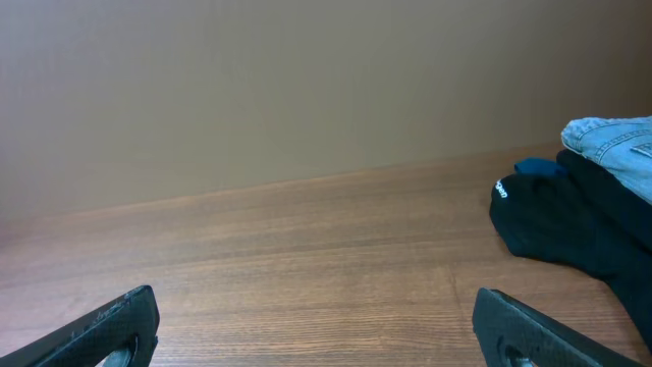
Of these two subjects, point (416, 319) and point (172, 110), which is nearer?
point (416, 319)

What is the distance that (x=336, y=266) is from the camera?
0.397 meters

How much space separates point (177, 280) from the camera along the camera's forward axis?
0.435m

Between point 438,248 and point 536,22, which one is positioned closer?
point 438,248

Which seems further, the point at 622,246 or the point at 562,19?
the point at 562,19

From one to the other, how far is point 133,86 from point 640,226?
2.350ft

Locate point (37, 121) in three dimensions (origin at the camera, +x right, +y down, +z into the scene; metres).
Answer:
(-0.550, -0.116, 0.629)

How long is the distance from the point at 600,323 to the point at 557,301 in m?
0.032

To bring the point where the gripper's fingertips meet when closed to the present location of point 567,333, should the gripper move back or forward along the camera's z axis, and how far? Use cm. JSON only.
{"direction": "back", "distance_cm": 2.9}

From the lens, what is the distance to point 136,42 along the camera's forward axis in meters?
0.540

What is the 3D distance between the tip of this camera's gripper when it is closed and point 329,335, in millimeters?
242

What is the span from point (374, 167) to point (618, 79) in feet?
1.347

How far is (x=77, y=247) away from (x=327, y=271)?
0.477m

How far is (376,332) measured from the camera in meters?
0.303

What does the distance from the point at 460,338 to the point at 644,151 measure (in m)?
0.274

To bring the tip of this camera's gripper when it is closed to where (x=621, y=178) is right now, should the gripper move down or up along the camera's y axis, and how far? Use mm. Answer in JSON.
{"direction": "up", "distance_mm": 38}

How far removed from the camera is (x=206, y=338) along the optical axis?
1.103ft

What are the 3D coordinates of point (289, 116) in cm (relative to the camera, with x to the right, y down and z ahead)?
(-5.9, -11.6, 58.6)

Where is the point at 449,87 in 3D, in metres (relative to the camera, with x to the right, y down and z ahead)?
(0.209, -0.157, 0.543)

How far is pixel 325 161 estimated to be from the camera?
0.623 m

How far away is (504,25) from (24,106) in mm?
848

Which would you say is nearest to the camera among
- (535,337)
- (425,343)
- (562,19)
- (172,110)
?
(535,337)

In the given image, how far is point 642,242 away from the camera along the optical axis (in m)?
0.291

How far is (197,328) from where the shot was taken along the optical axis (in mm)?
352

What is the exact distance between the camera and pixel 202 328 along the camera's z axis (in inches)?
13.78

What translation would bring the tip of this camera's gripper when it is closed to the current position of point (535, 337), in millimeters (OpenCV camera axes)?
(46, -1, -25)

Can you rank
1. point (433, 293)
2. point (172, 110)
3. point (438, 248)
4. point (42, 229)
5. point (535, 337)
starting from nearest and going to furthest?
point (535, 337) → point (433, 293) → point (438, 248) → point (172, 110) → point (42, 229)
